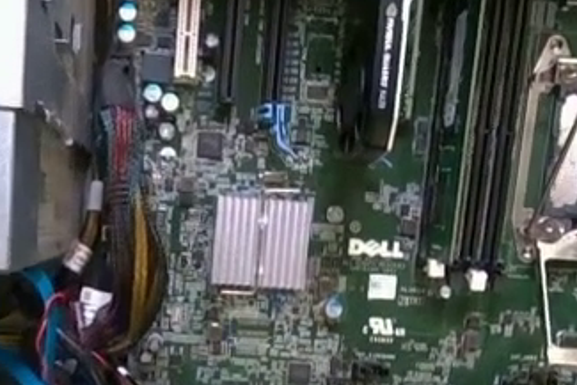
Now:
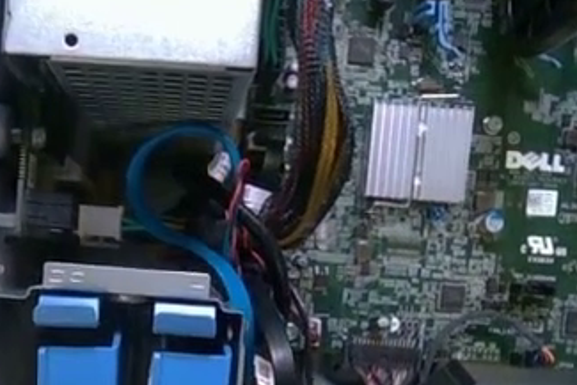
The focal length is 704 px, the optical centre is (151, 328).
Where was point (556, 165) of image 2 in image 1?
[396, 252]
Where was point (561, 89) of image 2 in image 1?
[400, 180]
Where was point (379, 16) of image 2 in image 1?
[226, 112]
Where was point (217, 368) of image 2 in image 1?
out of view
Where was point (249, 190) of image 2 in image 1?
[90, 294]
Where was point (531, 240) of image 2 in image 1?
[372, 321]
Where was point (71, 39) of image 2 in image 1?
out of view
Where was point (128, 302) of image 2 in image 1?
out of view
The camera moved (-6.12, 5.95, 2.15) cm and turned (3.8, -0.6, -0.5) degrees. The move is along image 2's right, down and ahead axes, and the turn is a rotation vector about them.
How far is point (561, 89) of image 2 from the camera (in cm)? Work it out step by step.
Same point in image 1: (400, 180)
Lens distortion: small
Corrected for the turn = (400, 180) rotated by (-3.8, 0.6, 0.5) degrees = (406, 230)
Disparity in x = 406 - 561 = -155 px
Pixels from centre = 406 - 151 = 255 px
Depth = (focal length × move right - pixels from centre × move ahead) / disparity = (704 × (-6.12) - 255 × 2.15) / (-155) = (-4308.48 - 548.25) / (-155) = -4856.73 / (-155) = 31.3 cm
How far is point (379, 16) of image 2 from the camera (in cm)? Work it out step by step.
Same point in image 1: (226, 112)
Lens distortion: small
Corrected for the turn = (226, 112) rotated by (-3.8, 0.6, 0.5) degrees = (234, 163)
Disparity in y = 163 - 16 = 147 px
Pixels from centre = 163 - 328 = -165 px
Depth = (focal length × move down - pixels from centre × move ahead) / disparity = (704 × 5.95 - (-165) × 2.15) / 147 = (4188.8 - (-354.75)) / 147 = 4543.55 / 147 = 30.9 cm
